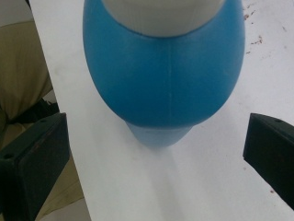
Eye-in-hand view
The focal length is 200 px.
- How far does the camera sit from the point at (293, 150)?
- 7.1 centimetres.
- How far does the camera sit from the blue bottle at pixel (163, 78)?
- 5.3 centimetres.
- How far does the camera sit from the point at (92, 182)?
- 21.0 centimetres.
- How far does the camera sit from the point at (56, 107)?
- 54.1 centimetres.
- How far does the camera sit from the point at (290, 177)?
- 7.3 centimetres.
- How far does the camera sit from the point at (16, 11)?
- 97.3 centimetres.
